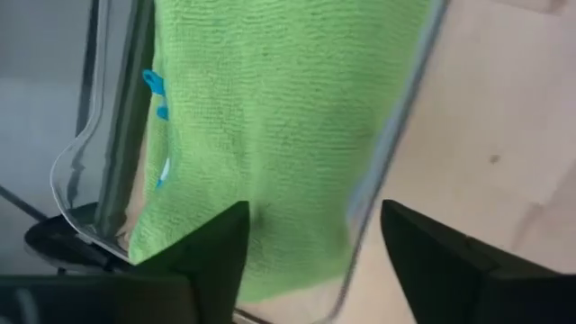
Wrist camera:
Question: Tell me the distance from the viewpoint to point 324,178.
A. 6.4 centimetres
B. 11.7 centimetres
Answer: B. 11.7 centimetres

Question: distance point 403,223 and point 200,53
A. 16.3 centimetres
B. 26.7 centimetres
C. 9.9 centimetres
D. 43.8 centimetres
Answer: C. 9.9 centimetres

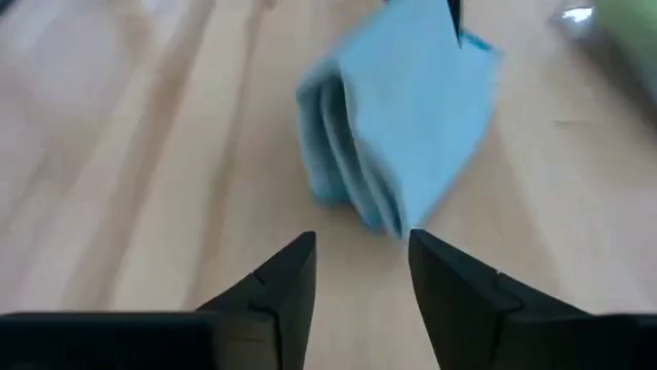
Question: Tell me the distance from the viewpoint to point 203,275.
A. 36.7 centimetres
B. 78.2 centimetres
C. 17.2 centimetres
Answer: C. 17.2 centimetres

Question: distance point 621,71 and point 293,224
A. 31.0 centimetres
B. 7.3 centimetres
C. 3.5 centimetres
D. 15.0 centimetres
Answer: A. 31.0 centimetres

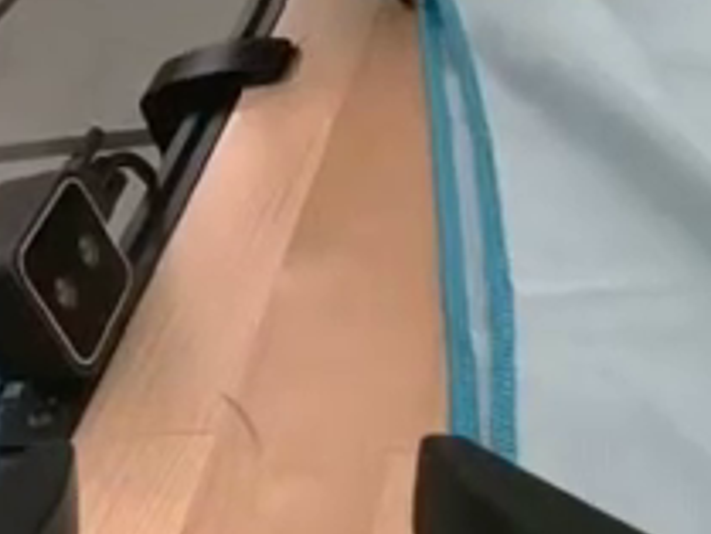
Question: Tell me the distance from the viewpoint to point 396,471.
A. 26.3 centimetres
B. 46.4 centimetres
Answer: A. 26.3 centimetres

Question: distance point 488,301 and point 335,1
A. 21.3 centimetres
B. 40.5 centimetres
Answer: A. 21.3 centimetres

